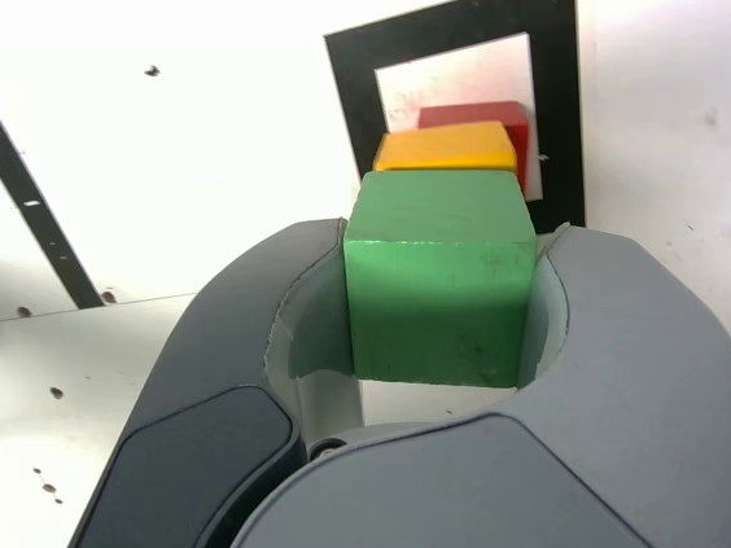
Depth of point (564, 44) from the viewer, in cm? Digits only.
20.0
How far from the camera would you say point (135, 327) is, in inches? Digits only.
11.9
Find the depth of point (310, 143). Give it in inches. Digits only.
9.1
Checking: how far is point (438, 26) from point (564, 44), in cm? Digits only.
5.0
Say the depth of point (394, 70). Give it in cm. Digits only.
21.2
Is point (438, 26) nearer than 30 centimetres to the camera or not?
yes
